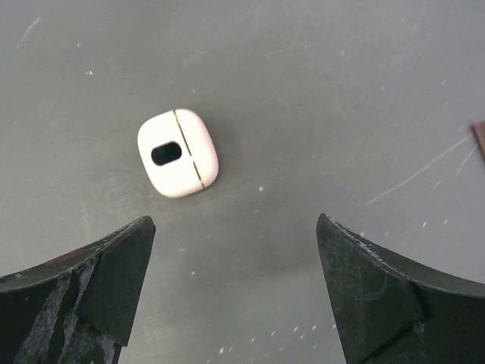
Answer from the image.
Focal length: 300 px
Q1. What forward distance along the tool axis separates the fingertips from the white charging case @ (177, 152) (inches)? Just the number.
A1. 2.0

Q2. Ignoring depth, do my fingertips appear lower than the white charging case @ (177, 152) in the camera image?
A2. yes

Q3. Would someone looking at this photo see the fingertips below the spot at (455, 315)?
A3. no

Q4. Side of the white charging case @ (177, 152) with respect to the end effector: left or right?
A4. left

